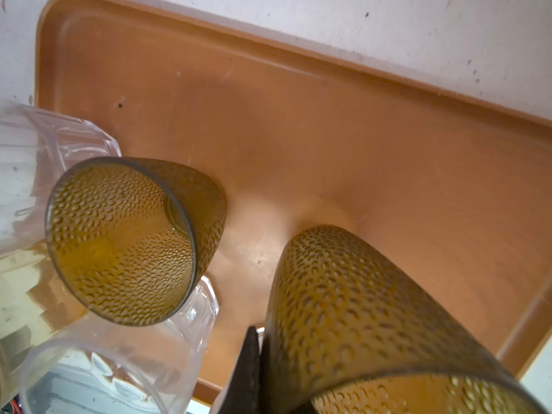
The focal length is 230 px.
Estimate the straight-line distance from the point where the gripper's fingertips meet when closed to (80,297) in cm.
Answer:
8.6

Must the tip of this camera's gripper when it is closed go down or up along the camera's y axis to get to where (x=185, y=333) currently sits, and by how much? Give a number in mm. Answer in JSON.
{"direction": "down", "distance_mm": 20}

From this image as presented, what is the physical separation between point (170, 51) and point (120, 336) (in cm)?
16.2

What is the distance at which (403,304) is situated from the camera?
0.07m

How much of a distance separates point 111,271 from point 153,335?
40mm

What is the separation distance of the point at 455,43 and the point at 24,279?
28.0 cm

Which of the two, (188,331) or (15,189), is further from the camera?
(188,331)

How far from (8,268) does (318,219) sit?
0.19 metres

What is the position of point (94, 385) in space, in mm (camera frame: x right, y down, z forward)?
(-112, 103, 135)

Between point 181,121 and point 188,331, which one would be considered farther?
point 181,121

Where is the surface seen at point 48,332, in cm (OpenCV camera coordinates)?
(-13.6, 7.0, 13.0)

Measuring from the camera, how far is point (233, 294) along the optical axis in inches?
7.37

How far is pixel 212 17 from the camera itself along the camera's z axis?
0.15 metres

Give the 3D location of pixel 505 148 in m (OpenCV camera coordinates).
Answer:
(0.135, -0.032, 0.146)

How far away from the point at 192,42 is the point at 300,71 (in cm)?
7.3

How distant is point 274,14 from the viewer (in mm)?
144

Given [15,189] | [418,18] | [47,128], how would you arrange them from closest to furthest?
[15,189] → [47,128] → [418,18]

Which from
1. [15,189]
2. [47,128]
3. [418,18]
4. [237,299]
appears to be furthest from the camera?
[237,299]

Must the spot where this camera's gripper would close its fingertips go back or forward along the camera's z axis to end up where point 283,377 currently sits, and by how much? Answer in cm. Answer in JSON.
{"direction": "back", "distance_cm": 3.4}

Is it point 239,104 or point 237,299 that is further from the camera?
point 237,299

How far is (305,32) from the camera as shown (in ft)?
0.47

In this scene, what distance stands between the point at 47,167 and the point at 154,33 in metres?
0.10

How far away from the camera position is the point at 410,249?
0.17 meters

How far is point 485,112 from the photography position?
141 millimetres

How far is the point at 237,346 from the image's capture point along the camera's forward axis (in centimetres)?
19.8

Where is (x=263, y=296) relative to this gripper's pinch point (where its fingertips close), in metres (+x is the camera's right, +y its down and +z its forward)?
(-0.004, 0.017, 0.091)

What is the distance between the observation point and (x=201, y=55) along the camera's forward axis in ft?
0.49
